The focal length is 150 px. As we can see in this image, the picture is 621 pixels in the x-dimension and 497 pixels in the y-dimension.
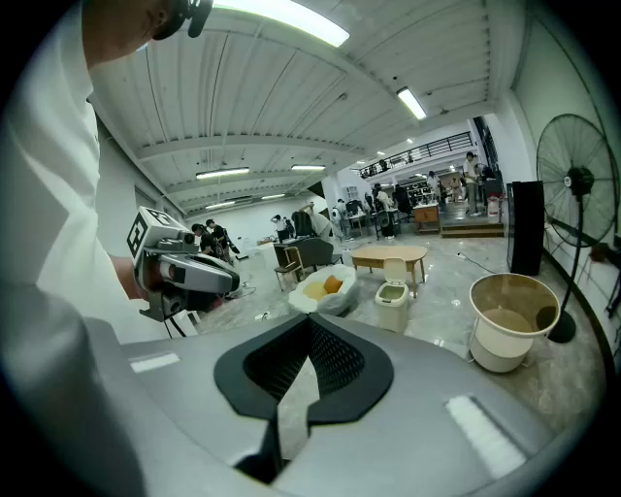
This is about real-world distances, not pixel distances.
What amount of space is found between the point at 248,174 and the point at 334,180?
296.6cm

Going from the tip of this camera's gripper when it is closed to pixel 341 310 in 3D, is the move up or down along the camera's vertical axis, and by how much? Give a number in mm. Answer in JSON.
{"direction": "down", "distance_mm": 631}

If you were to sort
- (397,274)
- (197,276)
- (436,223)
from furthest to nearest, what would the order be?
(436,223) > (397,274) > (197,276)

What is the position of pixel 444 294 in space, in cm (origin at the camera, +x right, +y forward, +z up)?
(144.2, 122.3, -55.8)

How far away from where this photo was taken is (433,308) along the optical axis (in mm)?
1134

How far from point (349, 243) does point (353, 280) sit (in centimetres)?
337.0

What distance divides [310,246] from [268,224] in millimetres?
3861

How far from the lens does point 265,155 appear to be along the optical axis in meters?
3.327

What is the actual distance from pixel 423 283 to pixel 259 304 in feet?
7.867

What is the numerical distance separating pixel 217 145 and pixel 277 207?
3622 millimetres

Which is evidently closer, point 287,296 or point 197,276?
point 197,276

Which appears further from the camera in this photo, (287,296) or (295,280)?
(295,280)

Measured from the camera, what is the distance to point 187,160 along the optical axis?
7.593 ft

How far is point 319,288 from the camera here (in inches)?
71.06

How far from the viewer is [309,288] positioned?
1869 millimetres

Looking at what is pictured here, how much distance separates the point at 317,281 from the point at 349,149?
3.790m

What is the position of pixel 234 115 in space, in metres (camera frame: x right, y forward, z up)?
(-1.176, 1.649, 1.946)

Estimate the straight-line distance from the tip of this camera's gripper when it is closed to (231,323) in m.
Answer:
2.308

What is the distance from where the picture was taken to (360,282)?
2.091 meters

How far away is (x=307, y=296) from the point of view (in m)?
1.699

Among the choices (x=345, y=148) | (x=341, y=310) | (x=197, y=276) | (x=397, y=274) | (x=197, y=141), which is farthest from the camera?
(x=345, y=148)

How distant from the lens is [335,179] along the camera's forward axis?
16.862 ft

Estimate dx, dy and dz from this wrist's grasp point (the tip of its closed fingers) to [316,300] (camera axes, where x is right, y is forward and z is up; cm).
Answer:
(6.2, 147.1, -58.6)

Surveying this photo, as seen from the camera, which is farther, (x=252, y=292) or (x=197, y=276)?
(x=252, y=292)

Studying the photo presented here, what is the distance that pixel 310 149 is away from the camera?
11.969ft

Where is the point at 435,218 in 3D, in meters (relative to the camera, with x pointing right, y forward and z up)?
(3.052, 2.992, 0.603)

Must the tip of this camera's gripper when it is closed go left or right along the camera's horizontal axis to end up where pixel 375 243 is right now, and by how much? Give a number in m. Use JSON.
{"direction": "right", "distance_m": 1.795}
